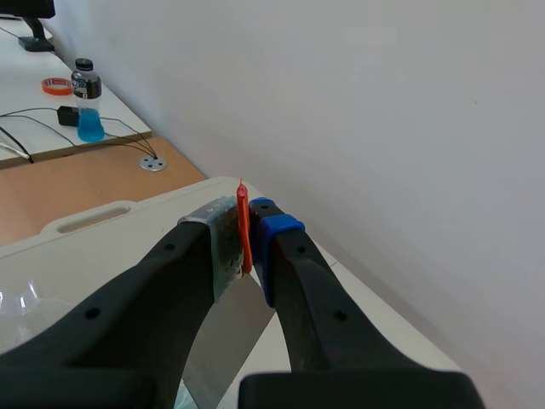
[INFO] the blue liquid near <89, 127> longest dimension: 9.2 centimeters
